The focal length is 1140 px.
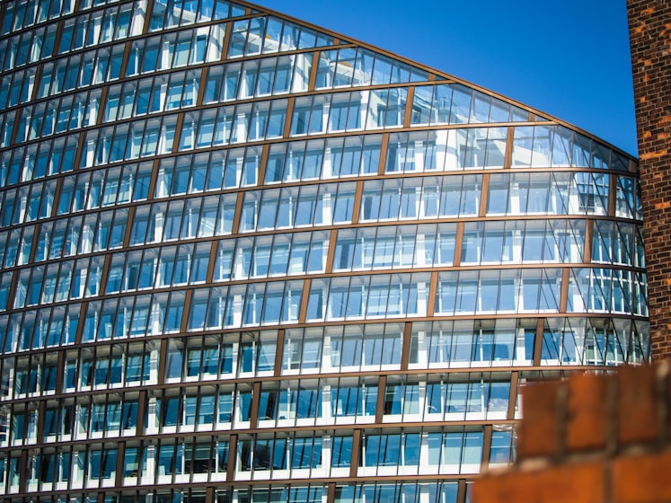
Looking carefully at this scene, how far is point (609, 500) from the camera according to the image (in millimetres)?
3712

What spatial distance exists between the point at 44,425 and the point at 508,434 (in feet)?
91.9

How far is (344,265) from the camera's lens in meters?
61.5

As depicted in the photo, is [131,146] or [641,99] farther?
[131,146]

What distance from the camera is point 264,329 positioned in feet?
203

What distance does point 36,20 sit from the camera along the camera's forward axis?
77449 millimetres

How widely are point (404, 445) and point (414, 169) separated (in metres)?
14.8

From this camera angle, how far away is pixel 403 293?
59975 millimetres

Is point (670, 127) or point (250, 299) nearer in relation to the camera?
point (670, 127)

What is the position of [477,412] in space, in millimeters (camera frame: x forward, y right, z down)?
(57292, 7075, 8049)

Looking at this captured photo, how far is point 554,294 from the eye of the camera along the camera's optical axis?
58.0 m

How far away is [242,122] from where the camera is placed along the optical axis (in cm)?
6669

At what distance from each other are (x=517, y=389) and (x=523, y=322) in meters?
3.51

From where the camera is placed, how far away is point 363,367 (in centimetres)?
5957

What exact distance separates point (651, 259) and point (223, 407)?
130 ft

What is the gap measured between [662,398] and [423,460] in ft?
179

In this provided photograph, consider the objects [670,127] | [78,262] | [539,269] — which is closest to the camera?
[670,127]

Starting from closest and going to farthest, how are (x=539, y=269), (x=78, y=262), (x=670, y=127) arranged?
(x=670, y=127) → (x=539, y=269) → (x=78, y=262)

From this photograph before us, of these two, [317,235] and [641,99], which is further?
[317,235]

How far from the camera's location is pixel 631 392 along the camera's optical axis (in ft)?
12.3

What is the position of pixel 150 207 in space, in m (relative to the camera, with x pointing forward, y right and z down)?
(67.75, -11.06, -2.66)

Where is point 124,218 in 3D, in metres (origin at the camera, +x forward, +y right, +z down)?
(68.30, -12.73, -1.98)

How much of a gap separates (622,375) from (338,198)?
2327 inches
